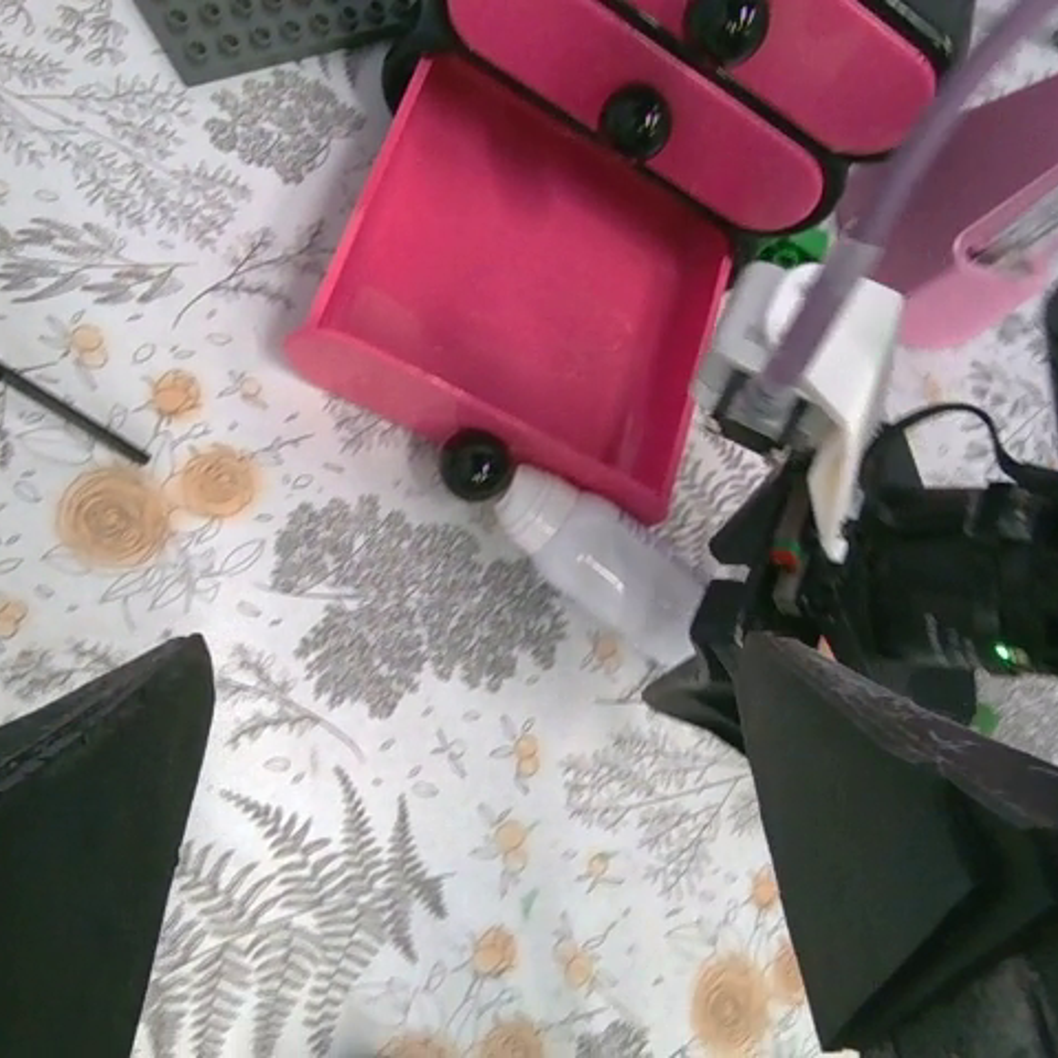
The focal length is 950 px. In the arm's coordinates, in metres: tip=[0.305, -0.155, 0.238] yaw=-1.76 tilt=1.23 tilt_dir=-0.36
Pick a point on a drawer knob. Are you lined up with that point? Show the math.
Drawer knob: at (633, 122)
Where the gripper would land, going straight down: (221, 766)
Error right in the picture ≈ 0.122 m
Error up in the picture ≈ 0.248 m
Picture right, in the arm's axes = (cos(yaw), sin(yaw)) = (cos(-1.76), sin(-1.76)) = (-0.188, -0.982)
Picture up, in the arm's axes = (-sin(yaw), cos(yaw)) = (0.982, -0.188)
Move = error right * picture right + error up * picture up = 0.122 * (-0.188, -0.982) + 0.248 * (0.982, -0.188) = (0.221, -0.166) m
New position = tip + move = (0.305, -0.155) + (0.221, -0.166) = (0.526, -0.321) m
Distance to move = sqrt(0.221^2 + (-0.166)^2) = 0.276 m
Lined up (within 0.02 m)? 0.276 >= 0.02, so no
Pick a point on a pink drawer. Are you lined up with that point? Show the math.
Pink drawer: at (834, 71)
Where the gripper would land, going straight down: (221, 766)
Error right in the picture ≈ 0.166 m
Error up in the picture ≈ 0.238 m
Picture right, in the arm's axes = (cos(yaw), sin(yaw)) = (cos(-1.76), sin(-1.76)) = (-0.188, -0.982)
Picture up, in the arm's axes = (-sin(yaw), cos(yaw)) = (0.982, -0.188)
Move = error right * picture right + error up * picture up = 0.166 * (-0.188, -0.982) + 0.238 * (0.982, -0.188) = (0.203, -0.208) m
New position = tip + move = (0.305, -0.155) + (0.203, -0.208) = (0.508, -0.363) m
Distance to move = sqrt(0.203^2 + (-0.208)^2) = 0.291 m
Lined up (within 0.02 m)? 0.291 >= 0.02, so no
